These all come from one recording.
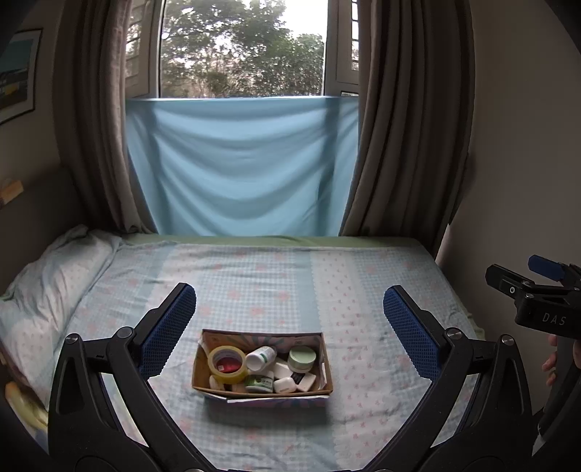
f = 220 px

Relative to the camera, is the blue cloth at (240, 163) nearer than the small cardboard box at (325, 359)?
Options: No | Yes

No

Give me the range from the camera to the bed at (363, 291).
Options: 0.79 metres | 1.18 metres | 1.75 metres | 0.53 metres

0.79 metres

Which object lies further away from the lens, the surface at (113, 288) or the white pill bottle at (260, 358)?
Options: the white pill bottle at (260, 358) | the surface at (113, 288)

the surface at (113, 288)

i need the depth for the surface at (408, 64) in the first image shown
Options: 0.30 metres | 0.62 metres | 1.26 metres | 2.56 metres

0.62 metres

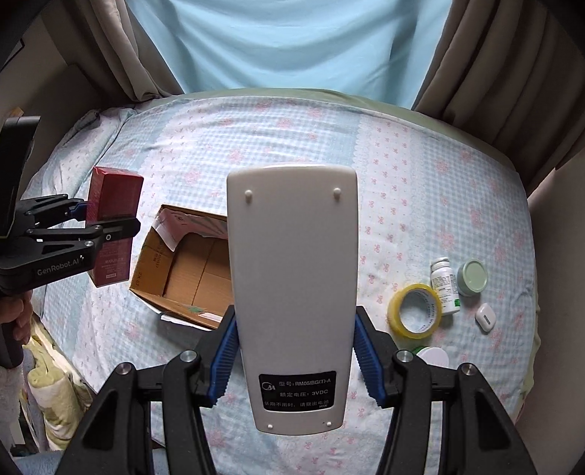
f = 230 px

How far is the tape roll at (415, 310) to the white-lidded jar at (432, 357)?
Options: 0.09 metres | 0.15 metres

0.09 metres

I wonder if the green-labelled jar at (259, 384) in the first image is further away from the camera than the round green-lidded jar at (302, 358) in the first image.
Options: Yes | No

No

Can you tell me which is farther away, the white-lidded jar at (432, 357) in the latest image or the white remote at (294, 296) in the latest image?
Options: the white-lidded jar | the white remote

the white-lidded jar

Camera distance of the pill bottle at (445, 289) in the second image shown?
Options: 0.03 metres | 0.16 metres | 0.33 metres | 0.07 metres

0.33 metres

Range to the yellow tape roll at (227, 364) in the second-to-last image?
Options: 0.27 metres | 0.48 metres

0.48 metres

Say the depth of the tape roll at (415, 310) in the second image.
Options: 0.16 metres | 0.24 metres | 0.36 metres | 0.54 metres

0.36 metres

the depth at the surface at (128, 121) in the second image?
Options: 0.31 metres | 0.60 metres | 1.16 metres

0.60 metres

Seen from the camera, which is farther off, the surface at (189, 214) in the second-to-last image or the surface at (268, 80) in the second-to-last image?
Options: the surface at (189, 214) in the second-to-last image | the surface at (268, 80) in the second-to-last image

the surface at (189, 214) in the second-to-last image

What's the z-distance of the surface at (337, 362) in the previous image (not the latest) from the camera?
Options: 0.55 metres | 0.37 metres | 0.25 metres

0.55 metres

